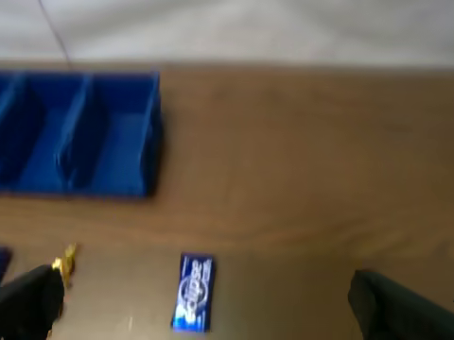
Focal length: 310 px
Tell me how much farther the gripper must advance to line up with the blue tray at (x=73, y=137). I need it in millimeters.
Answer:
approx. 272 millimeters
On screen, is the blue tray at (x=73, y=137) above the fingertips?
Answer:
yes
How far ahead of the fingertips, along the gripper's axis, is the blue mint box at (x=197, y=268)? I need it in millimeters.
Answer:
approx. 173 millimeters
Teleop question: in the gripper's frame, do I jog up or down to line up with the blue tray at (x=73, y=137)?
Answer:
down
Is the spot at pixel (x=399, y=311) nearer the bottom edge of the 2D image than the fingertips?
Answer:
yes
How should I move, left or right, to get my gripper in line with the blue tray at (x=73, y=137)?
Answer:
left
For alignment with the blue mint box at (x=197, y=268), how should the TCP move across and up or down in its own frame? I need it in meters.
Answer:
0.017 meters to the left and 0.177 meters down
